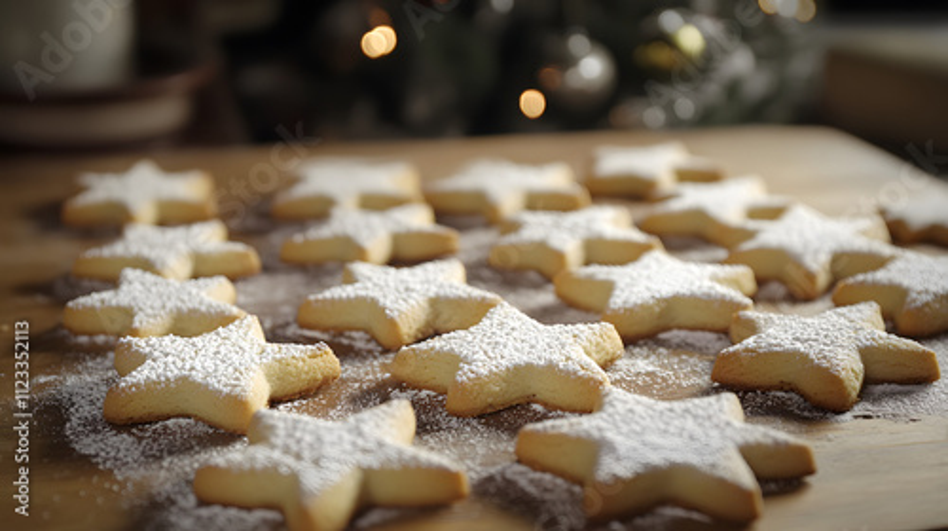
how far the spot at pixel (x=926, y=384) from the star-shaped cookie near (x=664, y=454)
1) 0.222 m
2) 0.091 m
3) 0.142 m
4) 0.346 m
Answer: 2
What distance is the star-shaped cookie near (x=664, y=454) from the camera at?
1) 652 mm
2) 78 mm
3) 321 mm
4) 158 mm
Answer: 3
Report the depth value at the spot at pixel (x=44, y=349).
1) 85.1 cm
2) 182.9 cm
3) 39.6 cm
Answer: 3
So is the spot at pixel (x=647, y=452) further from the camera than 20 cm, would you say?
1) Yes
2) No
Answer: 1
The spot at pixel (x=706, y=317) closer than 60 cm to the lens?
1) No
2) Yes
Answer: 2
